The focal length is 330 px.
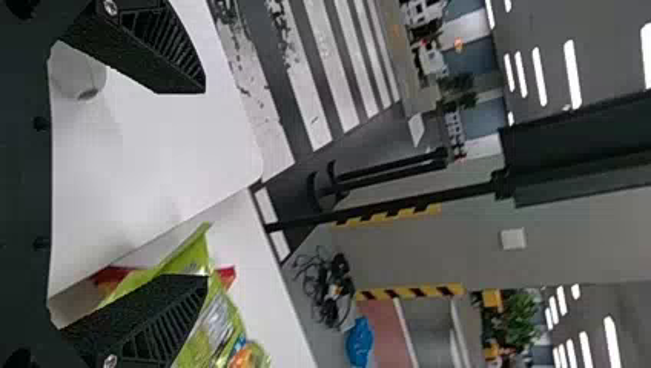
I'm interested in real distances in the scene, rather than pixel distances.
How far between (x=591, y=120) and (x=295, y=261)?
1.525 meters

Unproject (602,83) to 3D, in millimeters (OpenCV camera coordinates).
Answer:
(3418, -1248, 4157)

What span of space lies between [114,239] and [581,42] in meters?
5.922

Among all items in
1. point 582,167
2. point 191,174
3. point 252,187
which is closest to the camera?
point 191,174

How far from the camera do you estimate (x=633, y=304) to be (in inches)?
197.18

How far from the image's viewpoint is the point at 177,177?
404 mm

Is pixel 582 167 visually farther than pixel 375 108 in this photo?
No

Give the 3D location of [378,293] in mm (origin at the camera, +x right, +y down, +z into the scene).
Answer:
(349, 814, 2437)

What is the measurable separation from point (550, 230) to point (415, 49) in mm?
7422

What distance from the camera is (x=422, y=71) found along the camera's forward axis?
8511 millimetres

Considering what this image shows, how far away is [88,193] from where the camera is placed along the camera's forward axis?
30.8cm

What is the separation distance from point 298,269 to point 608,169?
150.2 centimetres

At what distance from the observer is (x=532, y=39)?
7.064 metres

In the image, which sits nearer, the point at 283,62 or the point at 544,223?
the point at 544,223

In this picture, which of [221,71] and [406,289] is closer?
[221,71]

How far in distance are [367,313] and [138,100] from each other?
2.737 metres

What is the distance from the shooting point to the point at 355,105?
11.674 feet

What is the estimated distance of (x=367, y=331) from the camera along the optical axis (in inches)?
97.42

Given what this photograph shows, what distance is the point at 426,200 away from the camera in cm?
133.5

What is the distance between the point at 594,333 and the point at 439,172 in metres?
5.807

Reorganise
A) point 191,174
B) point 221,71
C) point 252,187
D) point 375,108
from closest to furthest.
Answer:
point 191,174 → point 221,71 → point 252,187 → point 375,108

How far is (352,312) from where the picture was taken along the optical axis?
2.387 meters

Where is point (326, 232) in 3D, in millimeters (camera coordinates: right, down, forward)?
(-32, 353, 2365)
